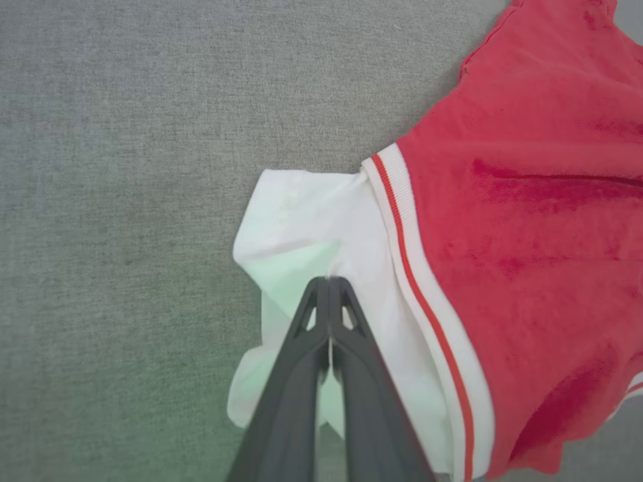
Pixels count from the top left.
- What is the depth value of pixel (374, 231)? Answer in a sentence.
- The depth is 0.145 meters.
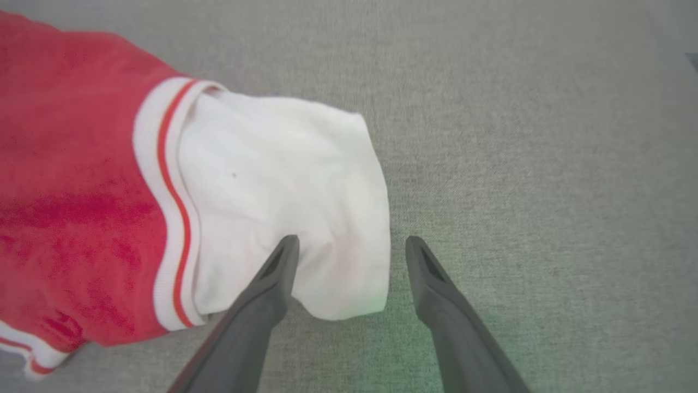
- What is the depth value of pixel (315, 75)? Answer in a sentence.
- The depth is 0.170 meters.
